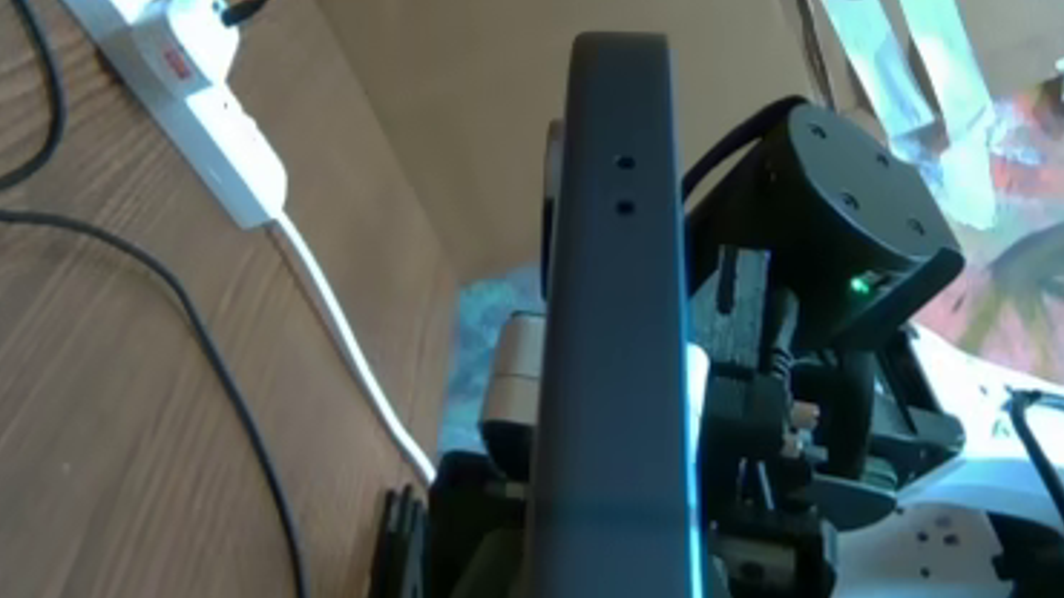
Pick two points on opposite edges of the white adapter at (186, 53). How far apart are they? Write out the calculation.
True span ≈ 6.1 cm
Opposite edges: (137, 92), (223, 25)
Apparent span = √((223 − 137)² + (92 − 25)²) = 109 px
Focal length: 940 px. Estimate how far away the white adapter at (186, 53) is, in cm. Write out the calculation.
Depth = focal length × true span / apparent span = 940 × 6.1 / 109 = 52.6 cm
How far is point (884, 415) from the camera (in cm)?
31.4
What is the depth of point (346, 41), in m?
0.932
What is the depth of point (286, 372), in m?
0.591
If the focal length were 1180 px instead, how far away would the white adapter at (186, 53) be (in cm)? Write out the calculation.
Depth = focal length × true span / apparent span = 1180 × 6.1 / 109 = 66.0 cm
